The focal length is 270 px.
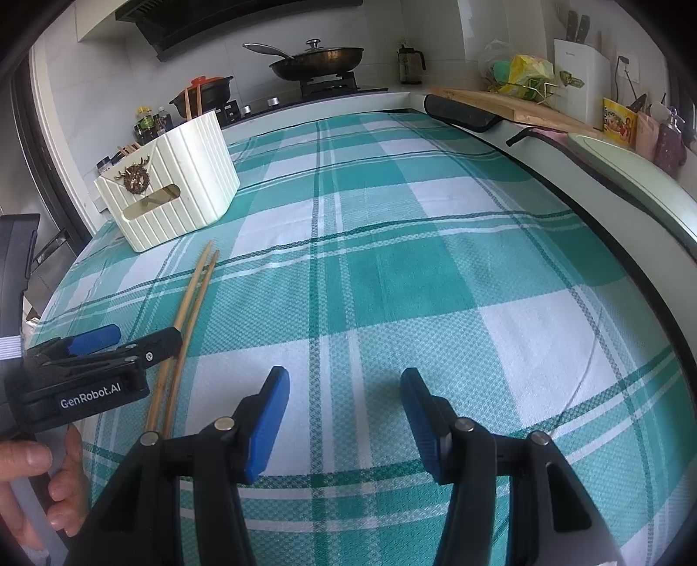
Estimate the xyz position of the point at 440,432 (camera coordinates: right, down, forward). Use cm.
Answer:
(2.9, 4.0, 7.1)

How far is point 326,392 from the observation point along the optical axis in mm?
129

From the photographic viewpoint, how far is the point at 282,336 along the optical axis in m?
0.156

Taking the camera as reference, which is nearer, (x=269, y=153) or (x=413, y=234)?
(x=413, y=234)

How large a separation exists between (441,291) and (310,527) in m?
0.147

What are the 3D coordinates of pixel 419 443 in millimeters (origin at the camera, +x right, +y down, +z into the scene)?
(27, 50, 82)

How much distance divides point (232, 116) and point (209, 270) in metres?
0.853

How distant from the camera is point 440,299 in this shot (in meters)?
0.154

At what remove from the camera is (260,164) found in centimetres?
39.8

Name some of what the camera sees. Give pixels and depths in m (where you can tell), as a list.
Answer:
- red-lidded pot [204,86]
- holder [170,196]: 0.239 m
- chopsticks [193,316]: 0.180 m
- knife block [579,82]
- cutting board [501,104]: 0.249 m
- pan [317,61]

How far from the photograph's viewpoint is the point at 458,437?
0.069m

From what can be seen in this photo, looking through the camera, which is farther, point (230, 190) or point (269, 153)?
point (269, 153)

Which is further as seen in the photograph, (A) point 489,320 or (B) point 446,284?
(B) point 446,284

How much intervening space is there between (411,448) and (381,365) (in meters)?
0.045

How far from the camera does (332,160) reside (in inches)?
13.49

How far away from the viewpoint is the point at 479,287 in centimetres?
15.4

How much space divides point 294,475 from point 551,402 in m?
0.130

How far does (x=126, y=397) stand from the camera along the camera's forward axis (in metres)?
0.092
